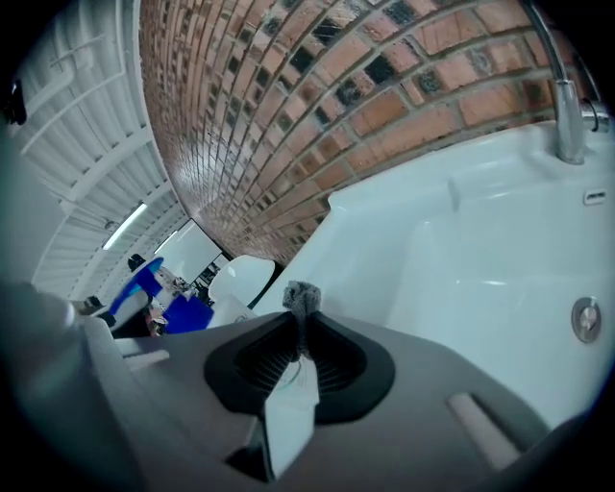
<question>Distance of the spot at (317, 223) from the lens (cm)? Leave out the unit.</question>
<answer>53.2</answer>
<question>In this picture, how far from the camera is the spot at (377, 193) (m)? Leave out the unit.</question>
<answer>0.277</answer>
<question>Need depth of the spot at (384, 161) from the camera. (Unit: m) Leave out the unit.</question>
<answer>0.253</answer>
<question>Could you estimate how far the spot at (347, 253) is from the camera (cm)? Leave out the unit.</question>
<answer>24.9</answer>
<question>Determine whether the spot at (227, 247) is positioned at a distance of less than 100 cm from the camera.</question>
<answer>Nope</answer>
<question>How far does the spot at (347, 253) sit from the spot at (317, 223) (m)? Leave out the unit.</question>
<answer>0.298</answer>
